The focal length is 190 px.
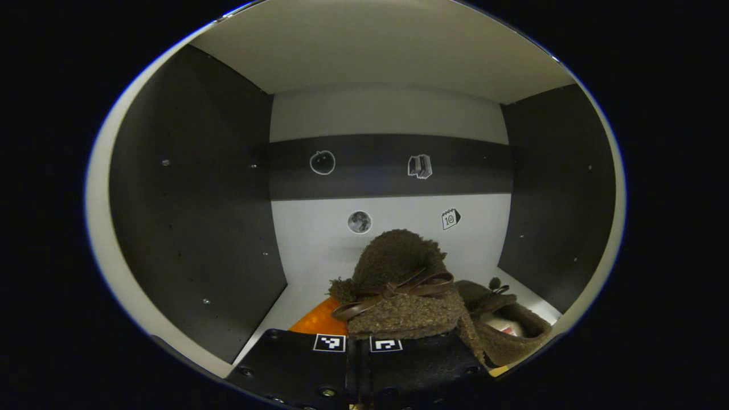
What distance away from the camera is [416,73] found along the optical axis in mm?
212

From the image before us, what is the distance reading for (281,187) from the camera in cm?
29.3

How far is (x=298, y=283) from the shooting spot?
0.335 meters

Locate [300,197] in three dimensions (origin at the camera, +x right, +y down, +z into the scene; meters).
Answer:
(-0.109, -0.020, 0.298)

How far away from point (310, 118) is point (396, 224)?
0.261 meters

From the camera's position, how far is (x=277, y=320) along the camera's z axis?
0.217 m

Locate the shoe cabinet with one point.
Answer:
(193, 187)

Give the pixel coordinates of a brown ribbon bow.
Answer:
(399, 290)

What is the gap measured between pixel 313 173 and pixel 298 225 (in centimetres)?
10.7

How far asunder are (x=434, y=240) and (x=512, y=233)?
0.193 m

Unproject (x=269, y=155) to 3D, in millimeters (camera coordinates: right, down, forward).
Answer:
(-167, -104, 281)

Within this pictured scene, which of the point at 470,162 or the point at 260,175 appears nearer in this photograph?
the point at 260,175

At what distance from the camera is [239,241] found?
7.86 inches

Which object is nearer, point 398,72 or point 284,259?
point 398,72

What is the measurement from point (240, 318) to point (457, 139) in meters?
0.479

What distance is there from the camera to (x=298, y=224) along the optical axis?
30.7cm

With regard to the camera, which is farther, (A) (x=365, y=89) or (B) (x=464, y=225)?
(B) (x=464, y=225)

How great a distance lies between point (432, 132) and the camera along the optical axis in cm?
28.4

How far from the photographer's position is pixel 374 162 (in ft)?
0.958
